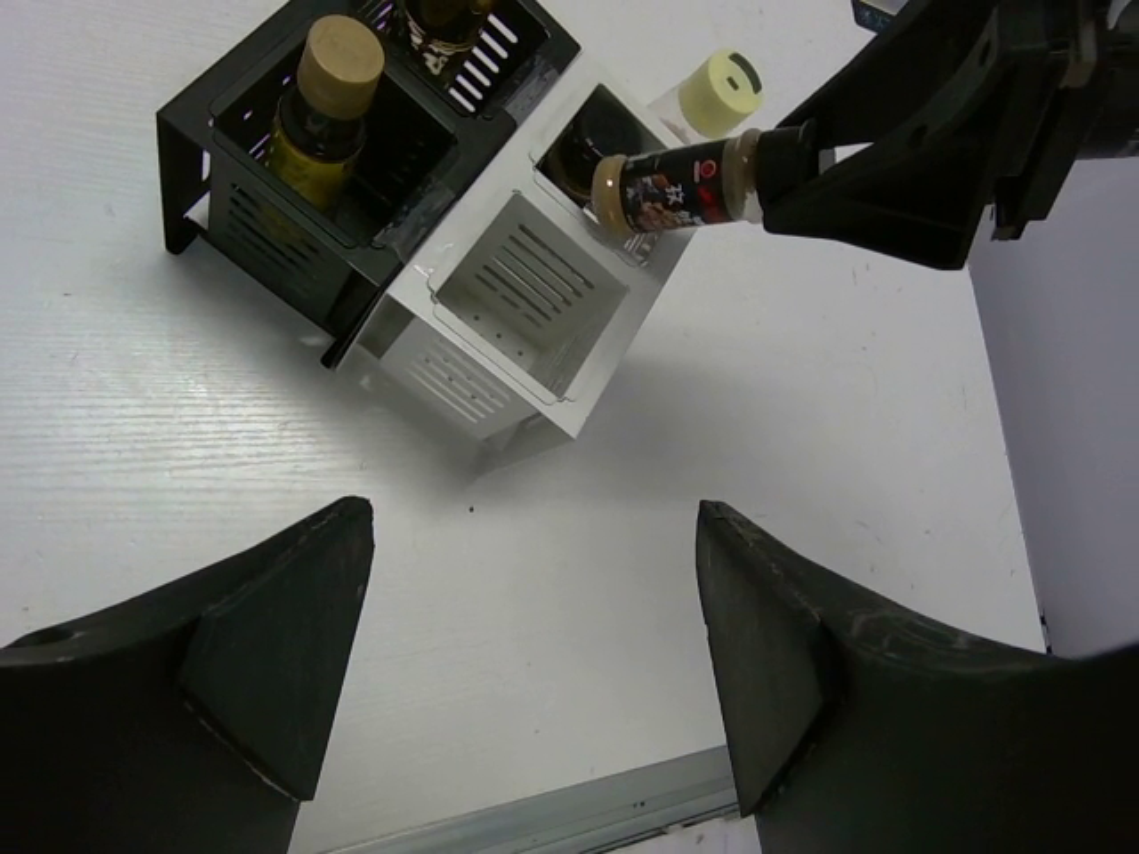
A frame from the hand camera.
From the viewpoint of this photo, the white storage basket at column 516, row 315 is 428 mm away.
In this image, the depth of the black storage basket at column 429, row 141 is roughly 337 mm.
